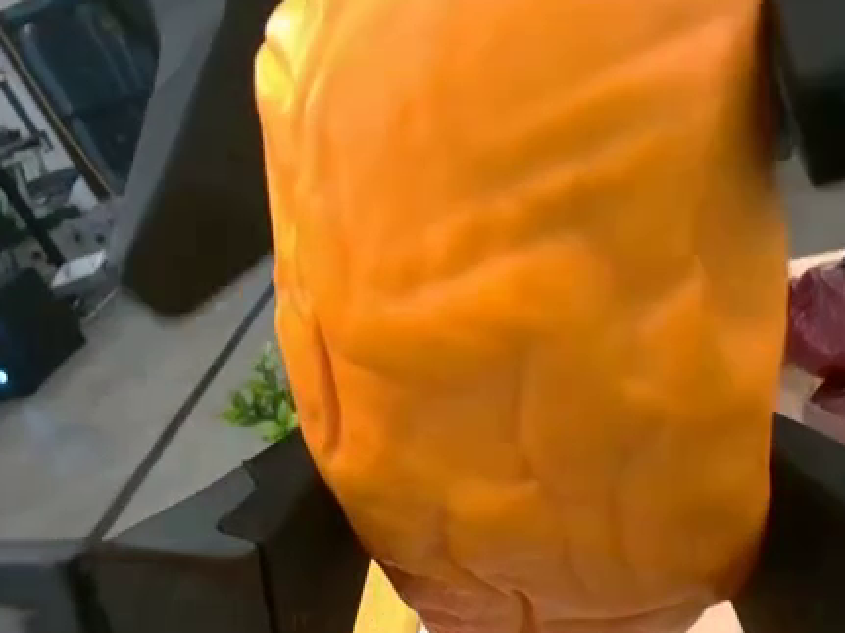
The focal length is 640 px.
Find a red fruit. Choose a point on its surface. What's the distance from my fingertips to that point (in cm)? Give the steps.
Where the fingertips would meet: pixel (541, 411), depth ≈ 11.0 cm
Red fruit: pixel (842, 341), depth ≈ 45.8 cm
Ahead = object depth − fingertip depth = 45.8 − 11.0 = 34.8 cm
Right of the fingertips ≈ 25.2 cm
Down from the fingertips ≈ 1.1 cm
Straight-line distance = √(ahead² + right² + down²) = √(34.8² + 25.2² + 1.1²) = 43.0 cm
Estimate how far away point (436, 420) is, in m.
0.066
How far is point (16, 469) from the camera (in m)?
2.570
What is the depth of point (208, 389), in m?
2.696
